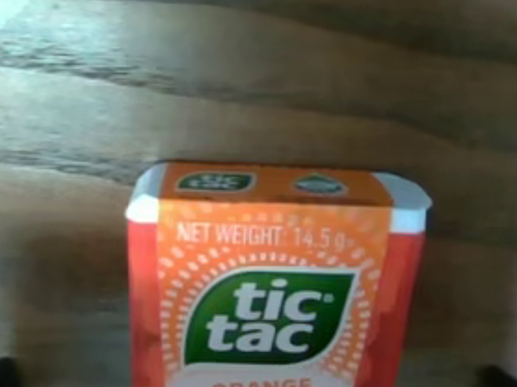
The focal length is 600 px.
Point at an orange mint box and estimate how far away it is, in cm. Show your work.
Pixel: (274, 250)
Edge pixels: (132, 336), (402, 336)
Size in the image = 402 − 132 = 270 px
True size ≈ 3.6 cm
Depth = focal length × true size / size in the image = 600 × 3.6 / 270 = 8.0 cm
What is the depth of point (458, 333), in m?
0.10
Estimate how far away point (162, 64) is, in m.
0.09
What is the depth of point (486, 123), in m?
0.09
